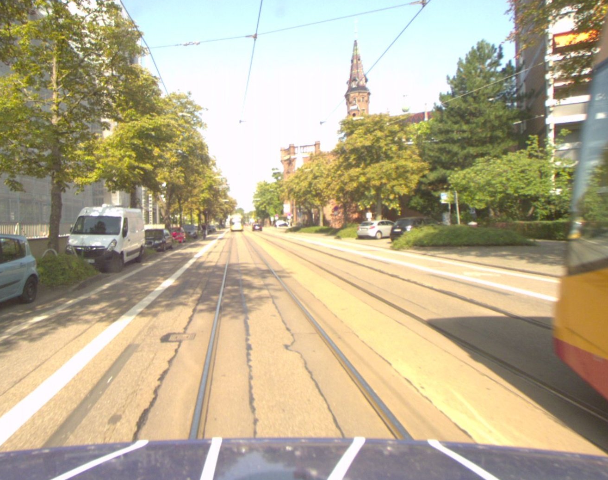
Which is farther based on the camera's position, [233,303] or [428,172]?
[428,172]

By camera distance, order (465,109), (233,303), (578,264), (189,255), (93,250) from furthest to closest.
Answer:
(465,109) > (189,255) > (578,264) > (93,250) > (233,303)

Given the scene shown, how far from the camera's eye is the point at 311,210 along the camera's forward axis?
225ft

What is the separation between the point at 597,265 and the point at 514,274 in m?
2.62

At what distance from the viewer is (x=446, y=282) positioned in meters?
11.4

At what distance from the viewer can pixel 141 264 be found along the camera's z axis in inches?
704

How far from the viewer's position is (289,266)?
1530 cm

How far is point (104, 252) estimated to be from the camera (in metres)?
13.5

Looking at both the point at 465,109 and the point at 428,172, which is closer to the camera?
the point at 465,109

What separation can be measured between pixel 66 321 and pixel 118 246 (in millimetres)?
7404

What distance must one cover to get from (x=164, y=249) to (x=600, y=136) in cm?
2809

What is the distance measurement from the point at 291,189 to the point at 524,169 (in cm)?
3749

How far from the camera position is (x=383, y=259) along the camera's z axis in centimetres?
1804

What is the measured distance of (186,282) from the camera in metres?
11.7

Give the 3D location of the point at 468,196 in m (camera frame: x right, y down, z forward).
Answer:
(10.25, -2.90, 30.55)

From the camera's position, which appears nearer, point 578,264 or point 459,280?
point 459,280

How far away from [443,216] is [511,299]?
28976mm

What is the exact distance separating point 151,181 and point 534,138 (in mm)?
23030

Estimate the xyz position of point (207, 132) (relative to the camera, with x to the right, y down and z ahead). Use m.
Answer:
(-7.41, -8.08, 30.56)

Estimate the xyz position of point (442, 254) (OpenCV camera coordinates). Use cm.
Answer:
(558, 57, 1972)

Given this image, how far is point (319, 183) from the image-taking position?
49.9 meters

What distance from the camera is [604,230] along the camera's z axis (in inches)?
834

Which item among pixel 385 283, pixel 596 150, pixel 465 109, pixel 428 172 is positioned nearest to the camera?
pixel 385 283
